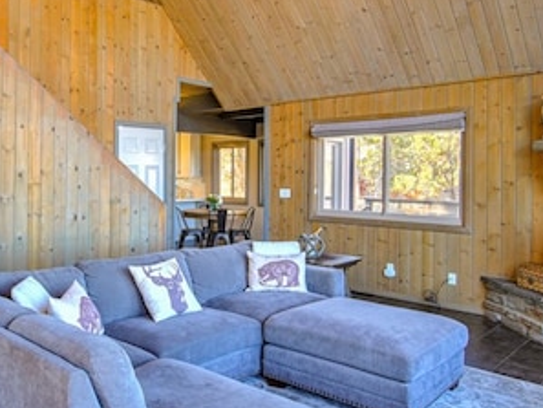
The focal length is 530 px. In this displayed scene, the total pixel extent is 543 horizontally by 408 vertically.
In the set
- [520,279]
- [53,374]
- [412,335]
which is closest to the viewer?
[53,374]

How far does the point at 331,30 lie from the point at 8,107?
359cm

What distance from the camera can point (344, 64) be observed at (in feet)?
21.0

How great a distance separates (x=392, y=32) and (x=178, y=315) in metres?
3.84

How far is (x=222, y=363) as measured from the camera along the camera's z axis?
339 centimetres

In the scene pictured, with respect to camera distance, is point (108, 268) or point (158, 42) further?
point (158, 42)

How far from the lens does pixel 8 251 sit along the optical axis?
13.8 feet

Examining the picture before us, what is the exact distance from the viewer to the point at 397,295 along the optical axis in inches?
263

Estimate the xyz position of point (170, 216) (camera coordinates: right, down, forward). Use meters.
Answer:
(-1.33, 0.16, 6.83)

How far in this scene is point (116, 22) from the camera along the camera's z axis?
20.8ft

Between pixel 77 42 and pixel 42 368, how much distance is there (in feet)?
16.8

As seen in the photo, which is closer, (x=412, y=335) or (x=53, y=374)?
(x=53, y=374)

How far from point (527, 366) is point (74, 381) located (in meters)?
3.89

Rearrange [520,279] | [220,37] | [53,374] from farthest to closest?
[220,37] → [520,279] → [53,374]

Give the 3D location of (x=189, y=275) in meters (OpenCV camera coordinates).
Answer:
(-0.64, 0.54, 4.03)

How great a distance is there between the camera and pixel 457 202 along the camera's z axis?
6423 millimetres

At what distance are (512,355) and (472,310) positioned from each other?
4.56 feet

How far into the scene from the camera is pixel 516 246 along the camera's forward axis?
594 cm

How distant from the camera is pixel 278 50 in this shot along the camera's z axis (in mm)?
6586

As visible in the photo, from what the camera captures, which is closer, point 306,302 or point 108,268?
point 108,268

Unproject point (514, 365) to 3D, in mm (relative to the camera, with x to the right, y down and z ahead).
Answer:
(1806, 1219, 4589)

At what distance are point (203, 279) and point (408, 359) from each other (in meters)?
1.57

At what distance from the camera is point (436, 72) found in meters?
6.08
